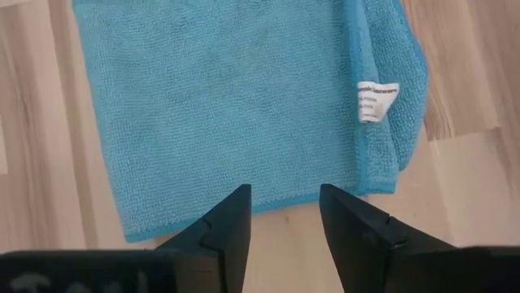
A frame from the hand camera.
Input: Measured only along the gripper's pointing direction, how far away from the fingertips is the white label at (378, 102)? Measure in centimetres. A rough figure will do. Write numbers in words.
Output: Six centimetres
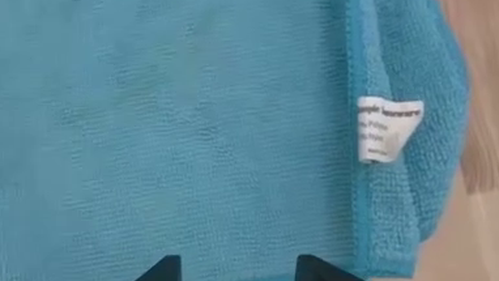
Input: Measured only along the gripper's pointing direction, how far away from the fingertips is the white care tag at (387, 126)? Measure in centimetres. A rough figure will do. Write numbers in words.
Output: Five centimetres
